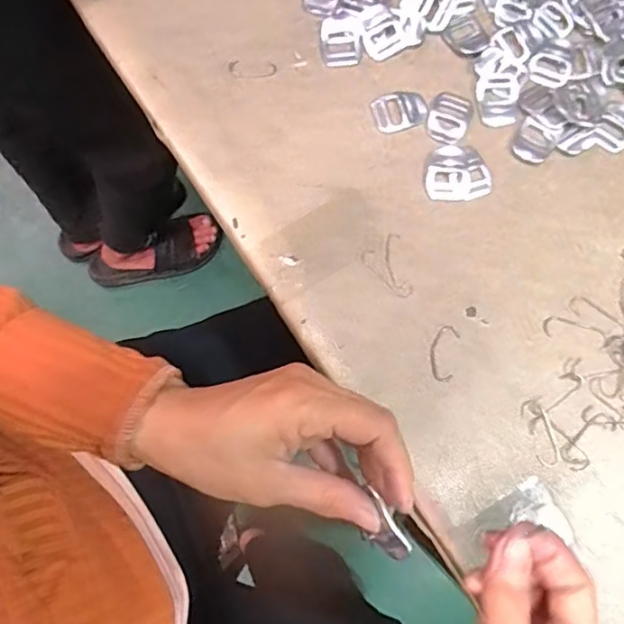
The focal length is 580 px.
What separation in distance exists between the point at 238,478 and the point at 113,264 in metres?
1.010

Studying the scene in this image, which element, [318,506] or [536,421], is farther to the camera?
[536,421]

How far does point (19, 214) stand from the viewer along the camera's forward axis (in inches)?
49.97

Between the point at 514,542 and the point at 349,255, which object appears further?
the point at 349,255

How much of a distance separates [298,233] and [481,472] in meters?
0.202

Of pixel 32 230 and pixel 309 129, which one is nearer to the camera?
pixel 309 129

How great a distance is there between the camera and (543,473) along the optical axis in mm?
379

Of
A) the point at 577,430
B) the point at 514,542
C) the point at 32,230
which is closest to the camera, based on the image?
the point at 514,542

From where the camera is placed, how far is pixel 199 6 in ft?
1.436

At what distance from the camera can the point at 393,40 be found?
1.424 ft

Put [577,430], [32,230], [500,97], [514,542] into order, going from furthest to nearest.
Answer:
[32,230] → [500,97] → [577,430] → [514,542]

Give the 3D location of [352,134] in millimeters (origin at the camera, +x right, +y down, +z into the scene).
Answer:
(29, -129, 420)

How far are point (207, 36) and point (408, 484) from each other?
0.355 meters

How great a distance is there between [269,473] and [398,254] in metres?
0.200

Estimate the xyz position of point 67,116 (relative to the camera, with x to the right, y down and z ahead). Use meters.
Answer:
(-0.319, -0.254, 0.752)

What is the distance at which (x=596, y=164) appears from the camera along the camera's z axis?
42.1 cm

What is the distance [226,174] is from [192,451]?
0.222m

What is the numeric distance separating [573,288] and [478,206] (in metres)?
0.087

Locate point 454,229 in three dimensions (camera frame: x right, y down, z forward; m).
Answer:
(0.101, -0.059, 0.410)

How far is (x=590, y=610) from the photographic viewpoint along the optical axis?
0.249 meters

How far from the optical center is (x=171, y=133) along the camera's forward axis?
414 millimetres

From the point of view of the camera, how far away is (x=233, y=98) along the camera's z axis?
1.388 ft

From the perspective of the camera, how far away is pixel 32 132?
81.0 centimetres
